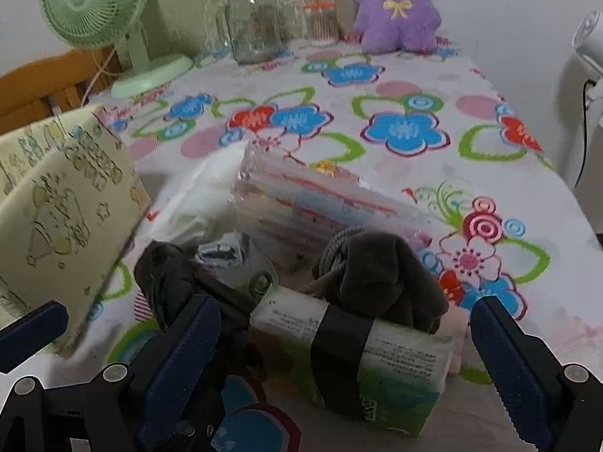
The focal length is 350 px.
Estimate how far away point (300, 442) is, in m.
0.129
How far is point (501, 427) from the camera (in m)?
0.123
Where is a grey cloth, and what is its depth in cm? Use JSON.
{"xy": [368, 273], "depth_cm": 12.6}
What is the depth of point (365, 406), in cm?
12.0
